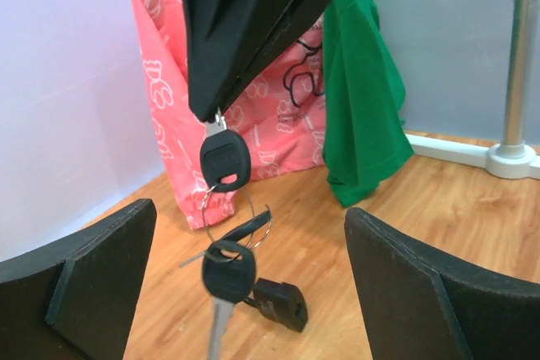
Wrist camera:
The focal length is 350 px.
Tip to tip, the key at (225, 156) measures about 4 centimeters.
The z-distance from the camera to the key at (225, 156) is 16 centimeters.
